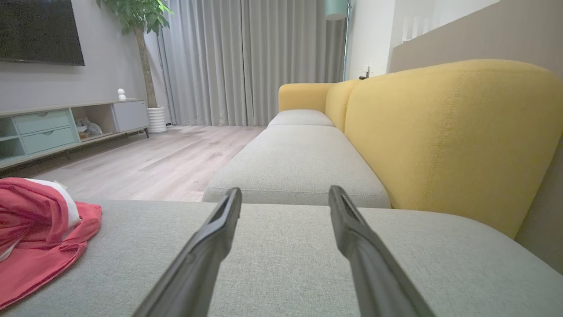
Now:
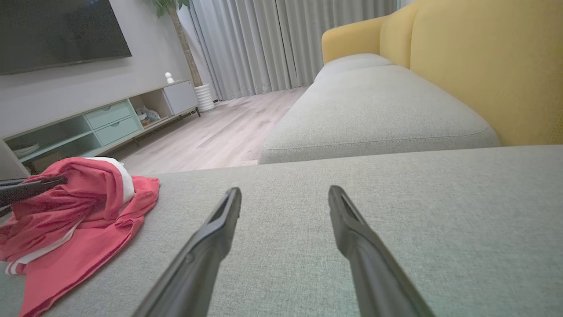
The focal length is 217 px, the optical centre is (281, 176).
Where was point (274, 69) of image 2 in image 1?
[233, 106]
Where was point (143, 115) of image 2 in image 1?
[83, 127]
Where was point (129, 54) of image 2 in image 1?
[82, 64]
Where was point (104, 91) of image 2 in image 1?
[42, 95]
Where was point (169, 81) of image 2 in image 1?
[121, 97]
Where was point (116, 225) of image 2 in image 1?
[60, 248]
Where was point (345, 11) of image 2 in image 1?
[301, 70]
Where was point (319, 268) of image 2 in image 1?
[234, 289]
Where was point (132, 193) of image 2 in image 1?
[77, 218]
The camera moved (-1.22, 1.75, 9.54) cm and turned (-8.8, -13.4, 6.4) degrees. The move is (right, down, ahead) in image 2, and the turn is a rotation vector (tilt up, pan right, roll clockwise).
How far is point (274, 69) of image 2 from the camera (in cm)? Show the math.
In image 1: (233, 106)
Lens distortion: small
Without the rotation = (233, 106) rotated by (8.8, 13.4, -6.4) degrees = (274, 73)
Disparity in y = 73 - 69 = 4 px, too small to triangulate
Depth ≈ 338.7 cm
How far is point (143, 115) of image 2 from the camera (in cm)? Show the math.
In image 1: (83, 127)
Lens distortion: too large to triangulate
Depth ≈ 232.5 cm
